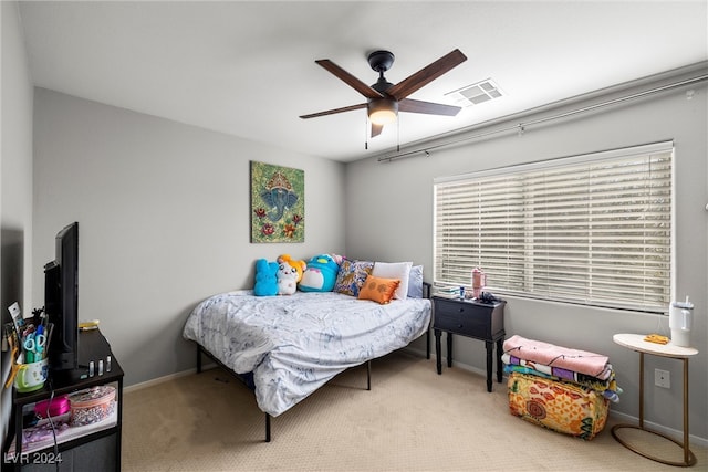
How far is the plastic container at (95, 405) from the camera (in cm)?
144.9
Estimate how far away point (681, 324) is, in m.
1.945
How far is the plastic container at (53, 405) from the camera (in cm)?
139.1
